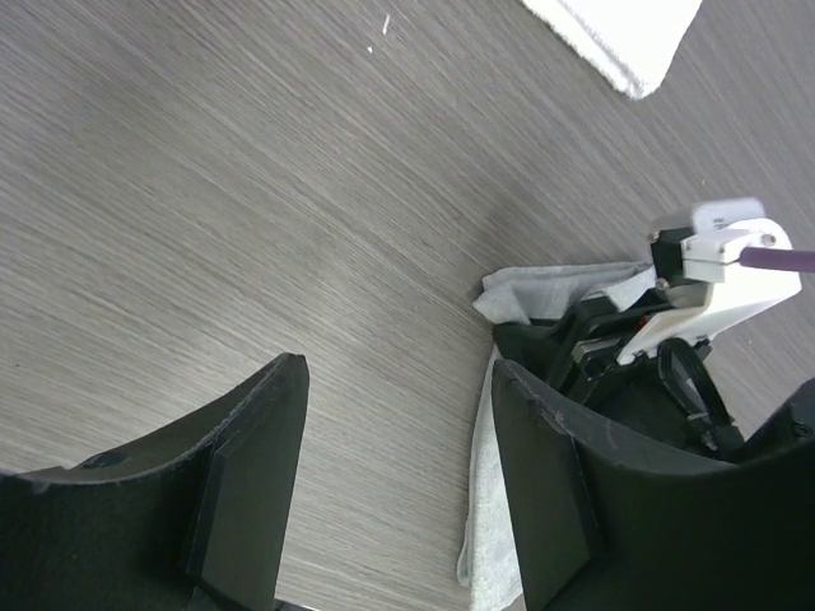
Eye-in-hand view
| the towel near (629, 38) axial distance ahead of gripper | 0.269m. |
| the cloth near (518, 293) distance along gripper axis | 0.153m. |
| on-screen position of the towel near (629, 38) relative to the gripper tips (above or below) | Above. |
